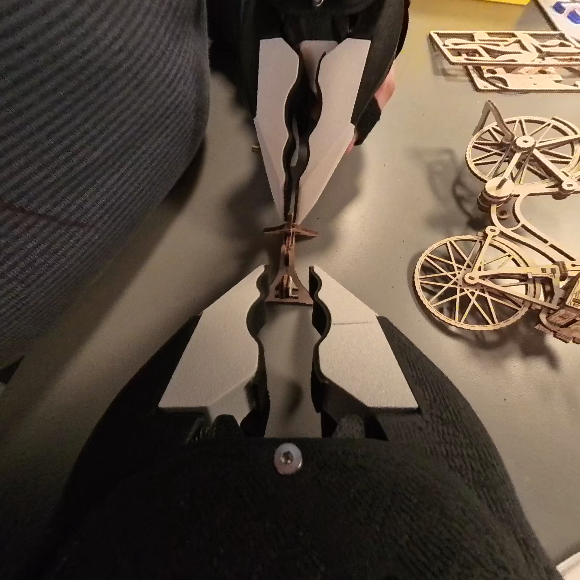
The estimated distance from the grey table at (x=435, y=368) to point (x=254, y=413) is 10.1 centimetres.
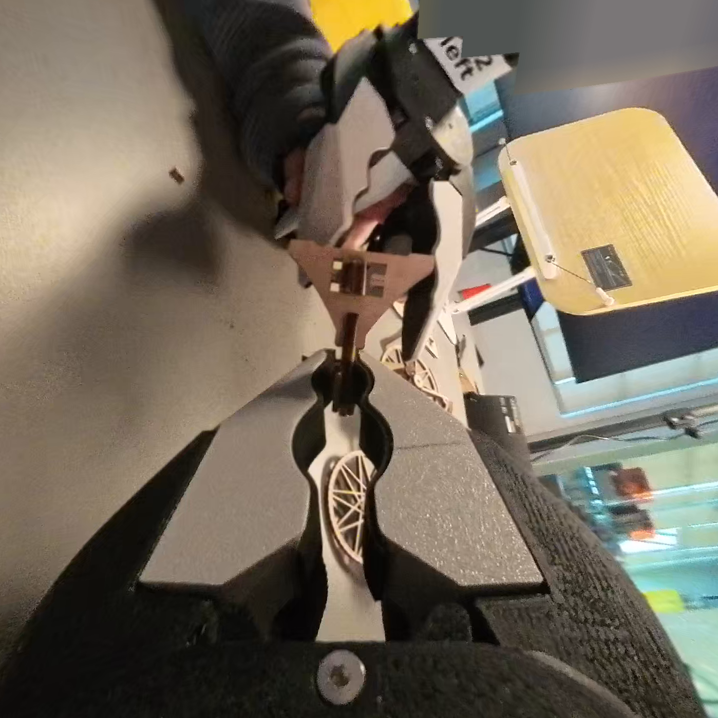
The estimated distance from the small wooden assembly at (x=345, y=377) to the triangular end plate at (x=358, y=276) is 3.0 centimetres.
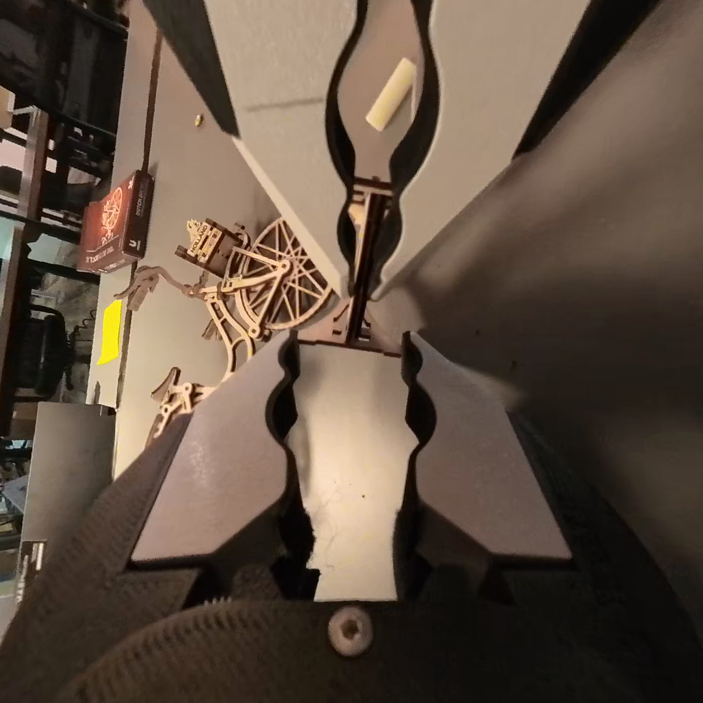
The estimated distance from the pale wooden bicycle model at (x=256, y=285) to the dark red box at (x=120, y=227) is 31.7 centimetres.
